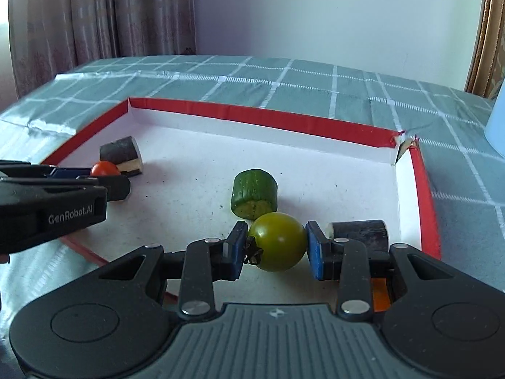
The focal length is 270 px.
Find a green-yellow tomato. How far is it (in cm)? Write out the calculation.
Position in the image: (282, 237)
Opposite edges: (271, 212), (286, 269)
Apparent size = sqrt((286 - 271)^2 + (269 - 212)^2) = 59 px
Actual size: about 2.9 cm
Distance = focal length * actual size / apparent size = 270 * 2.9 / 59 = 13.3 cm
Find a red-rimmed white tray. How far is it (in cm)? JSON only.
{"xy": [334, 170], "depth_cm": 24.4}
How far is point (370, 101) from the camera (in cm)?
38.8
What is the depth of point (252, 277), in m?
0.158
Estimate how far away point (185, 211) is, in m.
0.199
